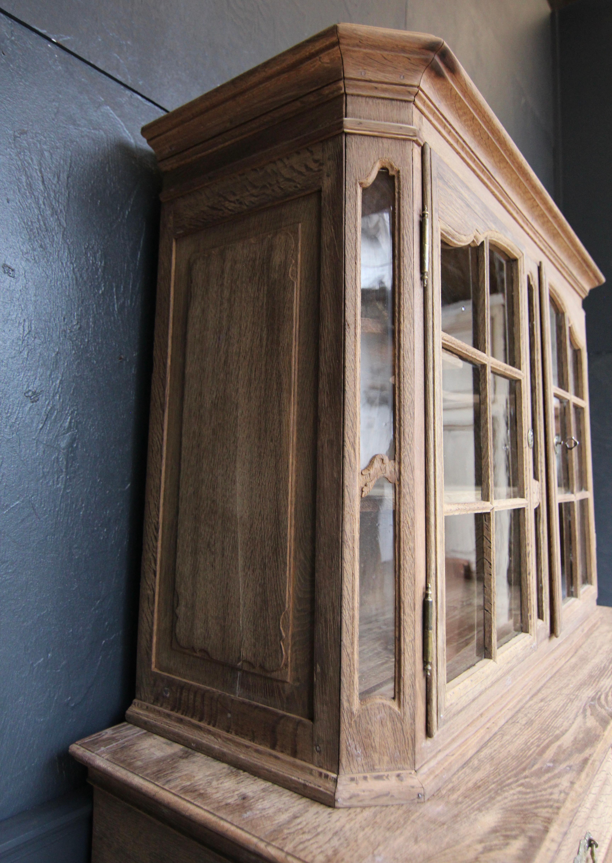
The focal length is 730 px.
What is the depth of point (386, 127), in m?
0.962
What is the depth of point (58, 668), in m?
1.023
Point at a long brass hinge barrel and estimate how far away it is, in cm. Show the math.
Location: (426, 217)
Edges: (426, 143), (426, 283)
Apparent span = 283 − 143 = 140 px
Physical span ≈ 18.8 cm
Depth = focal length × physical span ÷ apparent span = 730 × 18.8 ÷ 140 = 98.0 cm
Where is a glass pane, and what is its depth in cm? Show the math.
Location: (378, 318)
Edges: (365, 466), (381, 171)
Apparent span = √((381 − 365)² + (466 − 171)²) = 295 px
Physical span ≈ 38.5 cm
Depth = focal length × physical span ÷ apparent span = 730 × 38.5 ÷ 295 = 95.3 cm
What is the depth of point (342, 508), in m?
0.897
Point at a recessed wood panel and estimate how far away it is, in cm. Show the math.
Location: (244, 461)
Edges: (214, 724), (252, 215)
Apparent span = √((252 − 214)² + (724 − 215)²) = 510 px
Physical span ≈ 70.6 cm
Depth = focal length × physical span ÷ apparent span = 730 × 70.6 ÷ 510 = 101.1 cm
